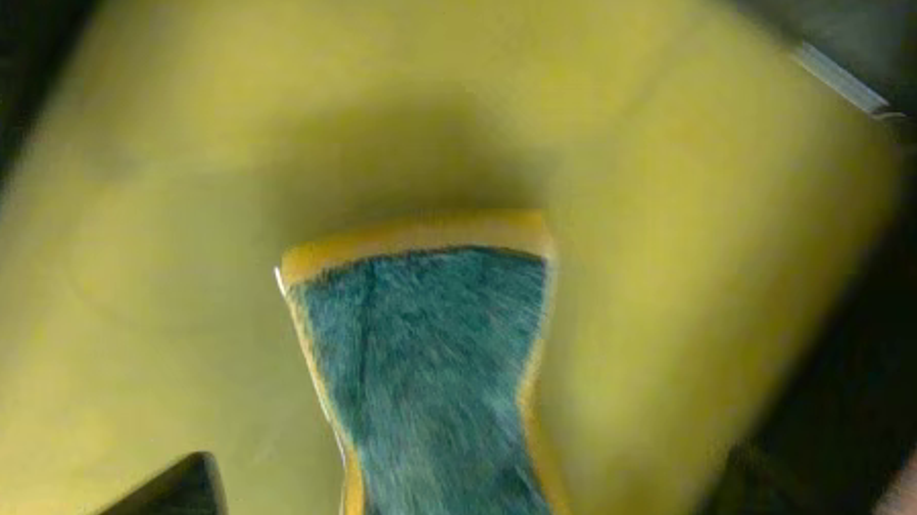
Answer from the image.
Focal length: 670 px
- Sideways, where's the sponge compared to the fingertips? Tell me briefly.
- About 1.1 centimeters to the left.
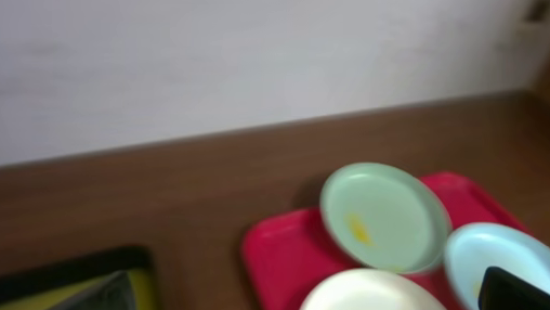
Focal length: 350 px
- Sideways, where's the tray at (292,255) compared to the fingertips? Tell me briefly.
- About 2.2 centimeters to the left.
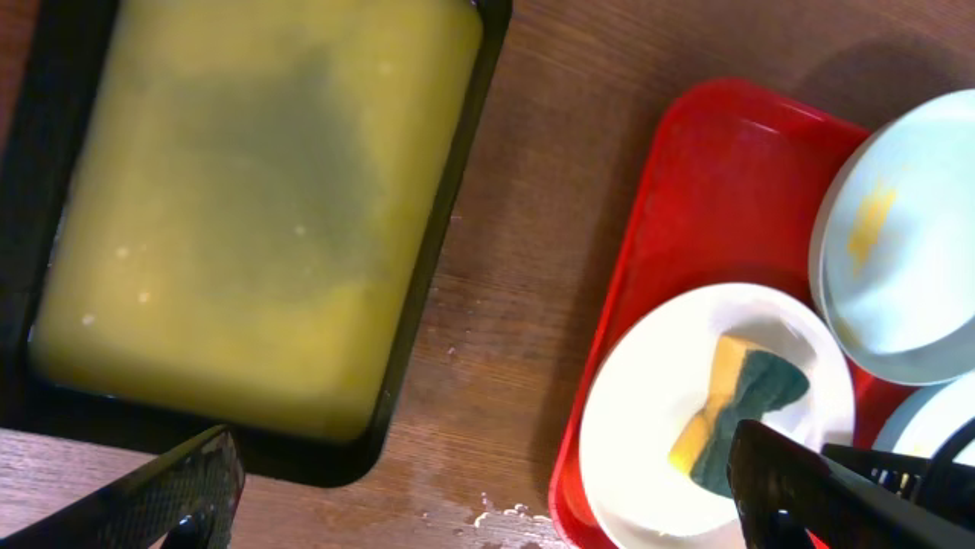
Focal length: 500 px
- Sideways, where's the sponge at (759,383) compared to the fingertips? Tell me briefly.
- About 16.3 centimeters to the right.
